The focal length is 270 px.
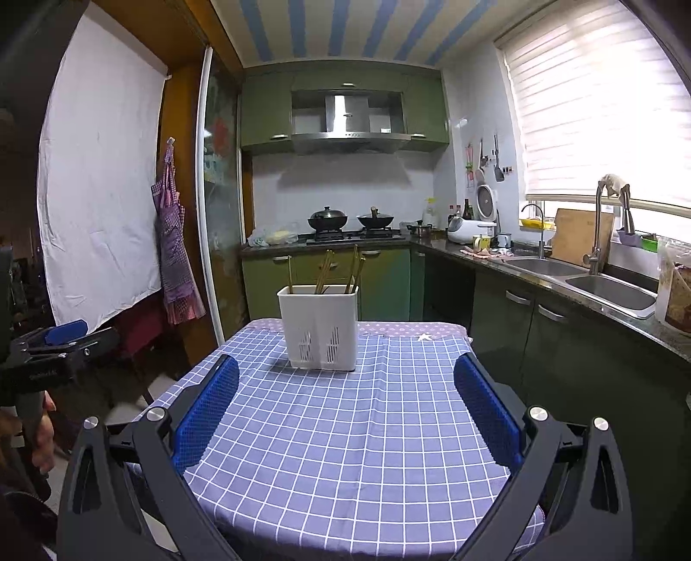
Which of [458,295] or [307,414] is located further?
[458,295]

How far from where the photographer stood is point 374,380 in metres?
0.464

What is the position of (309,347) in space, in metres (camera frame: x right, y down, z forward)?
(-0.065, 0.119, 0.499)

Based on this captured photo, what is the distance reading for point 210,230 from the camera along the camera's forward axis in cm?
139.4

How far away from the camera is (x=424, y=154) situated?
233.2 centimetres

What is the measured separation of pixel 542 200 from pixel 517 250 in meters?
0.386

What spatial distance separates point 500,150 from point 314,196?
1.632 m

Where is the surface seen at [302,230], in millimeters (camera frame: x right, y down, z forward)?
(-375, -499, 2384)

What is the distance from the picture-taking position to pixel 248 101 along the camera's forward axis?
1.705 meters

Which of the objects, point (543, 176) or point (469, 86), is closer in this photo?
point (543, 176)

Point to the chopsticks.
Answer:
(324, 270)

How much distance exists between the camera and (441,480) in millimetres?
240

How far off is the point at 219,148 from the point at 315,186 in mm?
1021

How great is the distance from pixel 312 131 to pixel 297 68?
65.8 centimetres

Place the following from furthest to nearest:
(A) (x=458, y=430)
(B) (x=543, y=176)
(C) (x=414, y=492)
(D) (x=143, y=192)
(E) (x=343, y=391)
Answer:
(B) (x=543, y=176) > (D) (x=143, y=192) > (E) (x=343, y=391) > (A) (x=458, y=430) > (C) (x=414, y=492)

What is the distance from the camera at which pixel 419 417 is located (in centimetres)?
35.9

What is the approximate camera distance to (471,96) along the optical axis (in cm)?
156.0

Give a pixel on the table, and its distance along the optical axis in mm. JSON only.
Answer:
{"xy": [345, 431], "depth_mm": 345}

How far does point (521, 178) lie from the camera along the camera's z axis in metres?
1.327
